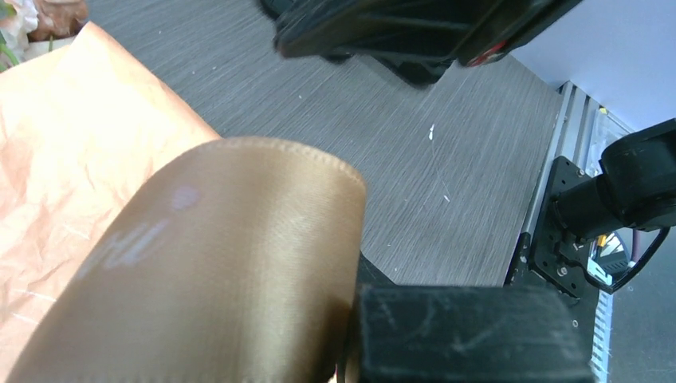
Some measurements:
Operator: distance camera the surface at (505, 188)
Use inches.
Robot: 16.6
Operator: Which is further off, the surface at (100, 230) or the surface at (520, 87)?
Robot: surface at (520, 87)
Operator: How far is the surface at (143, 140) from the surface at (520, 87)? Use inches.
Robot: 21.1
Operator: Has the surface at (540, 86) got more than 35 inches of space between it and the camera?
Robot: No.
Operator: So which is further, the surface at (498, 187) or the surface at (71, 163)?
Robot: surface at (498, 187)
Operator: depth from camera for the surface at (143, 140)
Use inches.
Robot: 8.7
